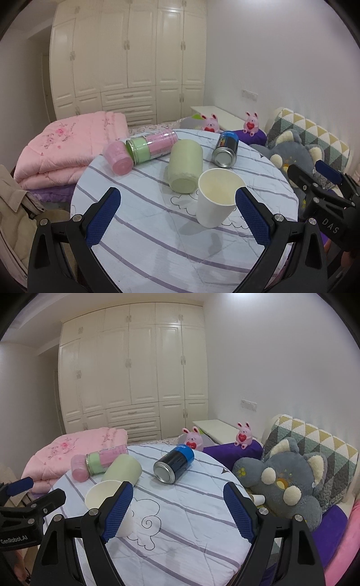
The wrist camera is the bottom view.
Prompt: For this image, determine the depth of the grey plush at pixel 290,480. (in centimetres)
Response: The depth of the grey plush at pixel 290,480 is 47.2cm.

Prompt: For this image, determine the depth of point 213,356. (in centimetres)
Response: The depth of point 213,356 is 159.0cm.

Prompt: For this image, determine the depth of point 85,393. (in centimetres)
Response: The depth of point 85,393 is 156.3cm.

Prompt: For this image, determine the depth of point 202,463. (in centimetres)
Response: The depth of point 202,463 is 40.6cm.

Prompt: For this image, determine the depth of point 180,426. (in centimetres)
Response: The depth of point 180,426 is 212.8cm.

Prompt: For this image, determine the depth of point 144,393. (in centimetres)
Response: The depth of point 144,393 is 181.1cm.

